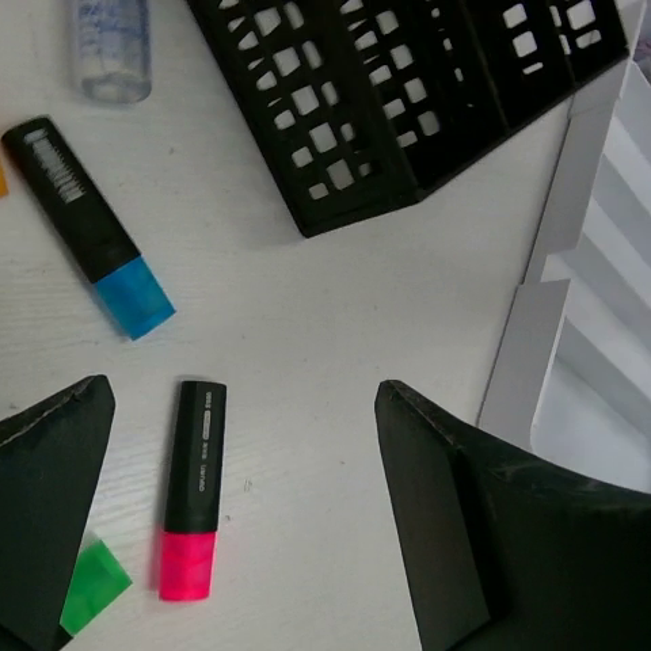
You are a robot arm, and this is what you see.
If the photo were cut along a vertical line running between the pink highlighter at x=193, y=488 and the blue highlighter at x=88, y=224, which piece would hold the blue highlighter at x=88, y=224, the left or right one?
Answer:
Left.
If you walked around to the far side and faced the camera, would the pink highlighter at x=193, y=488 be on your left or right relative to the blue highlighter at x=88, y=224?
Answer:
Left.
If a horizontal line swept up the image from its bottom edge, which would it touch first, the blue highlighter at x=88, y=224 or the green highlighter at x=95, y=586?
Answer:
The green highlighter.
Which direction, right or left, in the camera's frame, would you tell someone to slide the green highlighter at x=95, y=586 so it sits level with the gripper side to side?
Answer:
Right.
